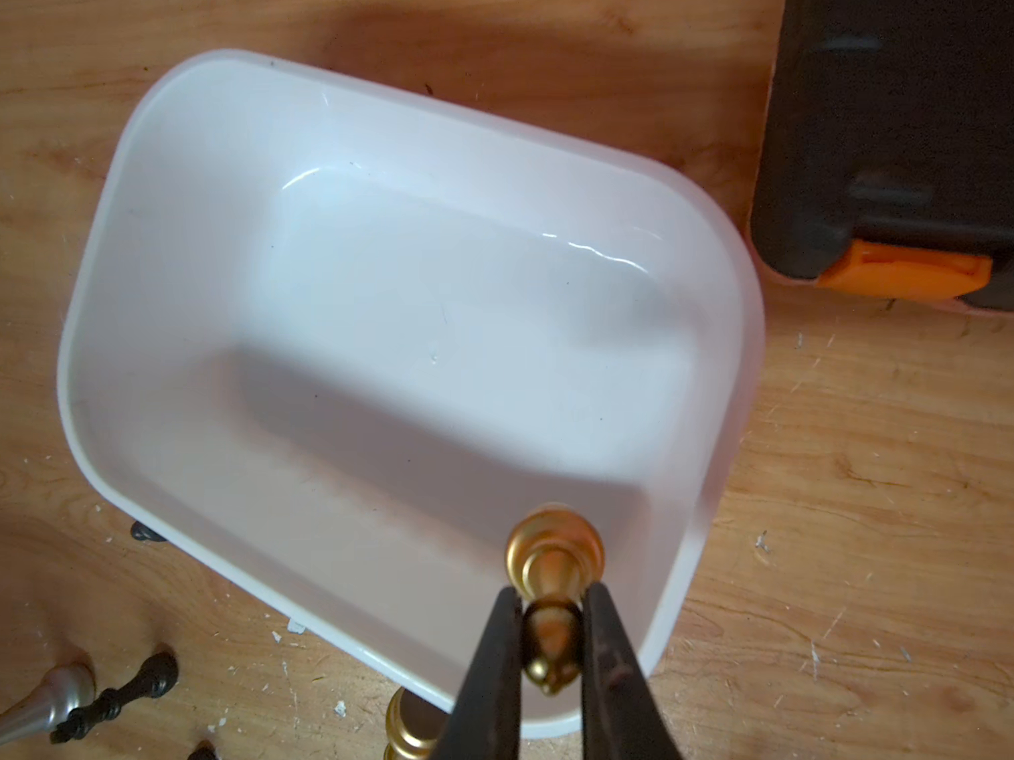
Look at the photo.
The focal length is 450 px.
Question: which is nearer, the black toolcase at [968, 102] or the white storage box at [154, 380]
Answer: black toolcase

